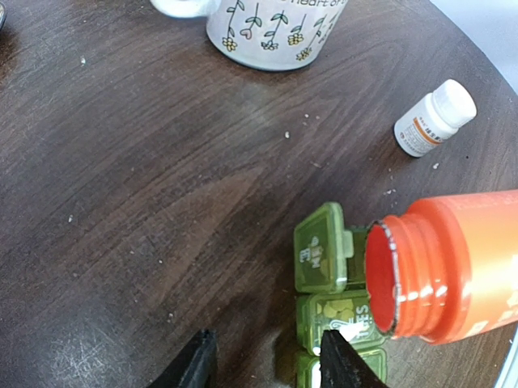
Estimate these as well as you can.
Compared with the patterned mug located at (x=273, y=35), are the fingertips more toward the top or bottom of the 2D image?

Bottom

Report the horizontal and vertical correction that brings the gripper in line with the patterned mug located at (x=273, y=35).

Right 0.1 inches, then up 4.6 inches

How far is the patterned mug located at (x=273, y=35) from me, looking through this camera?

About 5.4 inches

